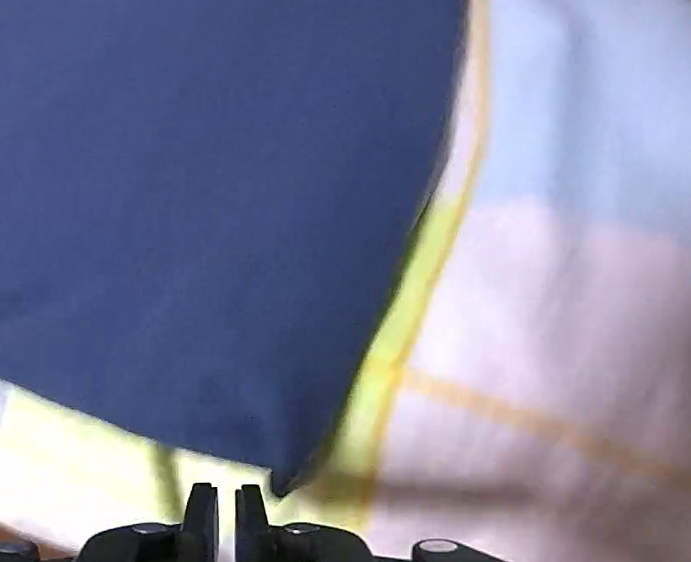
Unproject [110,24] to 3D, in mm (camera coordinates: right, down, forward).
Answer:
(-119, -142, 305)

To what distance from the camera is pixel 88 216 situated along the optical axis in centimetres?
25.8

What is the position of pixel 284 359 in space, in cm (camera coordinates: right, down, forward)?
(-2.1, 2.7, 21.3)

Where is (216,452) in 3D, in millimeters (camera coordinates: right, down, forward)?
(-43, 59, 207)

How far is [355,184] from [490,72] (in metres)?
0.074

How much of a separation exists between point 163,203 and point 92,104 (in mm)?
83

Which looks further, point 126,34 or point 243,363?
point 126,34

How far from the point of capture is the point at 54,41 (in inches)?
12.48

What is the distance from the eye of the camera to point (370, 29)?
0.845 feet

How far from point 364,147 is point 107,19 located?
0.178 m

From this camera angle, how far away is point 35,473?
0.764ft

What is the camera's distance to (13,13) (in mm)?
345

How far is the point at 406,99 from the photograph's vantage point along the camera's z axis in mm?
241

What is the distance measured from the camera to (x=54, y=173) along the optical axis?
0.903 ft

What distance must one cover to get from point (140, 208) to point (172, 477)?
0.365 ft

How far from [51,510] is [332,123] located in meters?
0.195

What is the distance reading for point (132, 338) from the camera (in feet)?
0.747

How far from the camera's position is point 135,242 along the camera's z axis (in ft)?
0.806
